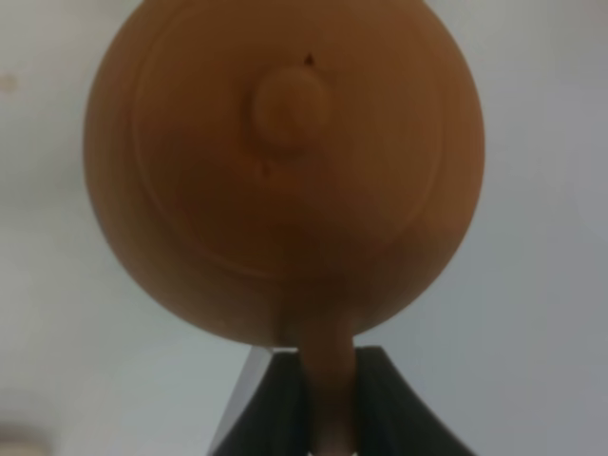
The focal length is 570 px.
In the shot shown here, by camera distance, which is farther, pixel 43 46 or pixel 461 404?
pixel 461 404

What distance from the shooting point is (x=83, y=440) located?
11.87 inches

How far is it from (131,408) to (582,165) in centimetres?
26.9

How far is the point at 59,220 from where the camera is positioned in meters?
0.207

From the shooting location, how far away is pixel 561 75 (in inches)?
10.95

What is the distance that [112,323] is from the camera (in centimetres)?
26.3

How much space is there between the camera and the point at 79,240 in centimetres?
21.9

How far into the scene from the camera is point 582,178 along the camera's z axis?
288 mm

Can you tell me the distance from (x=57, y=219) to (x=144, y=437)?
197 mm

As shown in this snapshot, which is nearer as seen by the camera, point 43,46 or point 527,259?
point 43,46

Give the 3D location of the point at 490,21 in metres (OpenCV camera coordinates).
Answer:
(0.095, -0.106, 0.291)

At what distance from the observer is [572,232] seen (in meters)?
0.298

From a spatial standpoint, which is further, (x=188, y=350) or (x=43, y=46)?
(x=188, y=350)

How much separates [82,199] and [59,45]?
0.193 ft

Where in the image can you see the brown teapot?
(286, 161)

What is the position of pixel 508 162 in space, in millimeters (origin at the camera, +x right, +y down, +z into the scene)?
(106, -35, 296)

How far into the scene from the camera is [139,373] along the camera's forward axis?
12.06 inches

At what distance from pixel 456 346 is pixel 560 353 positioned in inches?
2.17
